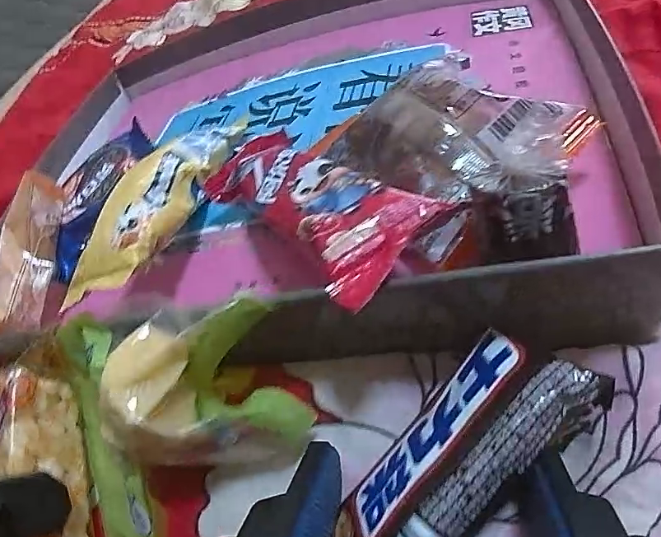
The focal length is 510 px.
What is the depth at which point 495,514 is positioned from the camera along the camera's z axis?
98mm

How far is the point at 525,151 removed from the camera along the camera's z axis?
0.110 meters

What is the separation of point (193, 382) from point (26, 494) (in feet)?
0.216

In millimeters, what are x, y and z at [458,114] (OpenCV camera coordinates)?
(35, -45, 137)

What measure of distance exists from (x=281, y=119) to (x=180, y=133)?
73 millimetres

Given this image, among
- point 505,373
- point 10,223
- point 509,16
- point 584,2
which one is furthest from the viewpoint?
point 509,16

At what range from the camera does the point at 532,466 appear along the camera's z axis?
9.2cm

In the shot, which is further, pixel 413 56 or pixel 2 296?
pixel 413 56

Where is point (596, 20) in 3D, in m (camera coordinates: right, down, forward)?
(0.093, -0.097, 0.154)

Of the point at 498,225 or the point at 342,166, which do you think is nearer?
the point at 498,225

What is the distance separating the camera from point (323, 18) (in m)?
0.282

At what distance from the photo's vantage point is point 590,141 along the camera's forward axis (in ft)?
0.499

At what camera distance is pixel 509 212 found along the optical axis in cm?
10.7

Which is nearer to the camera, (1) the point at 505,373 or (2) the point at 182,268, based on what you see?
(1) the point at 505,373

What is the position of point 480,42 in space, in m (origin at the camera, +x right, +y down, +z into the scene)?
(0.067, -0.112, 0.222)

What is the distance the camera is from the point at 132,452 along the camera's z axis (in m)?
0.116

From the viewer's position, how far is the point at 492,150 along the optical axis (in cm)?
11.9

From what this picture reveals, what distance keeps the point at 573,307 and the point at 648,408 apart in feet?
0.099

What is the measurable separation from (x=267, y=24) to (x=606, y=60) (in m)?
0.213

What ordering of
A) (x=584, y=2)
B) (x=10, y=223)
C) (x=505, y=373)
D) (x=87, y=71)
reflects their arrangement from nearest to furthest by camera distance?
(x=505, y=373)
(x=584, y=2)
(x=10, y=223)
(x=87, y=71)

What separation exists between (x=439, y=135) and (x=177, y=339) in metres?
0.088

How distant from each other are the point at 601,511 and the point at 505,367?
0.119ft

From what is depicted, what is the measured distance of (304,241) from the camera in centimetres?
12.6
